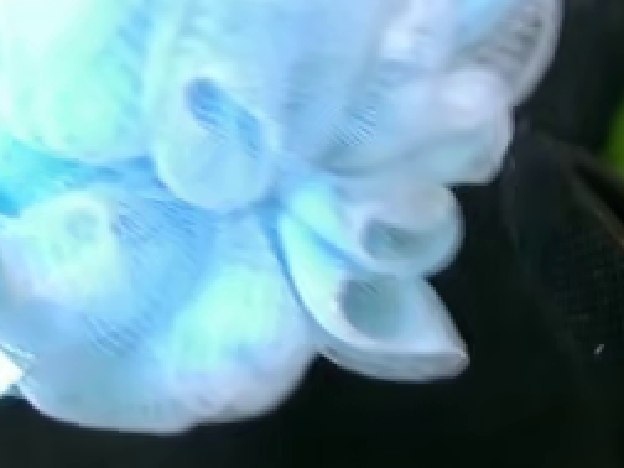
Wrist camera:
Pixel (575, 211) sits 11.0 centimeters from the camera.
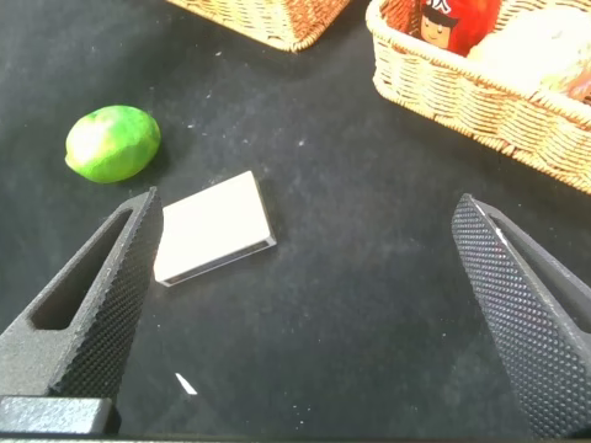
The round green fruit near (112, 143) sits 33.1 centimeters from the camera.
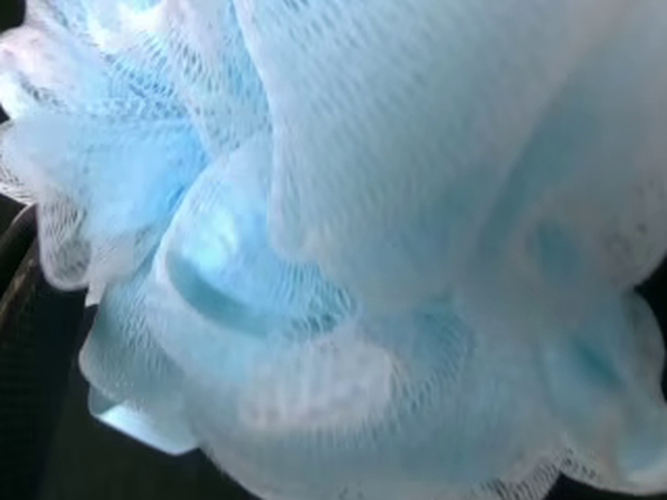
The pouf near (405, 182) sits 7.9 centimeters from the camera.
